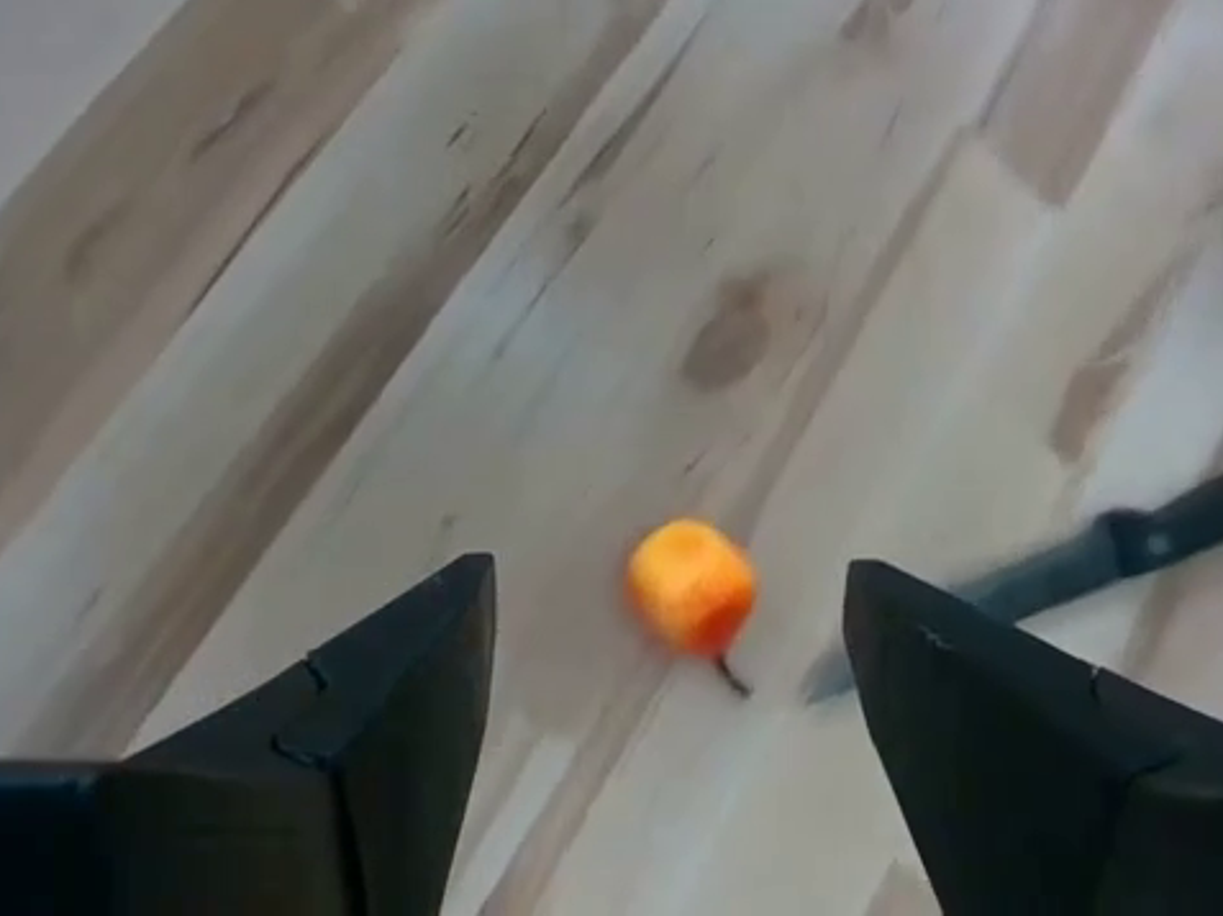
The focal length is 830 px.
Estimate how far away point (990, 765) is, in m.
0.073
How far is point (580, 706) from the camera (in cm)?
20.6
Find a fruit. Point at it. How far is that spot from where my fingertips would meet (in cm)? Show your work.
Where the fingertips would meet: at (670, 608), depth ≈ 11.0 cm
Fruit: at (693, 588), depth ≈ 18.9 cm
Forward = object depth − fingertip depth = 18.9 − 11.0 = 7.9 cm
Right of the fingertips ≈ 1.3 cm
Down from the fingertips ≈ 0.9 cm
Straight-line distance = √(forward² + right² + down²) = √(7.9² + 1.3² + 0.9²) = 8.1 cm
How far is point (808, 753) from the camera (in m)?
0.222
